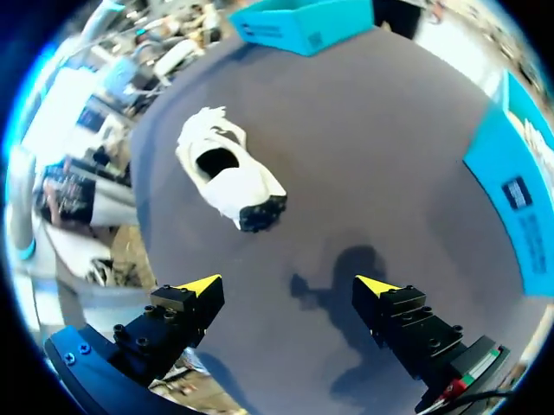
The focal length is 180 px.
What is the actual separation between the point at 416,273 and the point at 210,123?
40.1cm

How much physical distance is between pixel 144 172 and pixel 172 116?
204 millimetres

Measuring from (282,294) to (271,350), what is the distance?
10.7 centimetres

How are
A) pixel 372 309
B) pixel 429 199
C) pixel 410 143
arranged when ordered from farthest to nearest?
pixel 410 143, pixel 429 199, pixel 372 309

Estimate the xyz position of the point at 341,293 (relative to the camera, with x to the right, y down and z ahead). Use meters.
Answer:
(0.072, 0.111, 0.225)

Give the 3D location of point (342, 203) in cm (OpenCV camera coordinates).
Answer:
(7.5, -1.3, 24.9)

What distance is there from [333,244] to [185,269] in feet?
0.93

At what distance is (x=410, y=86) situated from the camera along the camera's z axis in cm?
24.4

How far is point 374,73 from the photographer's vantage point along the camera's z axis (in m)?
0.27

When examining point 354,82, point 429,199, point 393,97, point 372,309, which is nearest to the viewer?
point 372,309

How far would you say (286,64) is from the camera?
1.118 ft

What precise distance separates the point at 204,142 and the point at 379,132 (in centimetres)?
26.8

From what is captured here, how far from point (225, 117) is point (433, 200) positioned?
17.10 inches

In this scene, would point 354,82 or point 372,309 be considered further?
point 354,82

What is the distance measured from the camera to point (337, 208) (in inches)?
9.83

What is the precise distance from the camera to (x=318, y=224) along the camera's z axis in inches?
9.97

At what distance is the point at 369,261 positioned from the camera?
22.3cm

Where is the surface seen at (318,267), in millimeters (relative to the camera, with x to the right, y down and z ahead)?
(40, 76, 242)

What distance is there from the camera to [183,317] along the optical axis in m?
0.06

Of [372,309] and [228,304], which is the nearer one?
[372,309]

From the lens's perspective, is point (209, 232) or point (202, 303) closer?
point (202, 303)

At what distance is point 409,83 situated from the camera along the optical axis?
246mm

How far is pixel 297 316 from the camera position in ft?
0.77
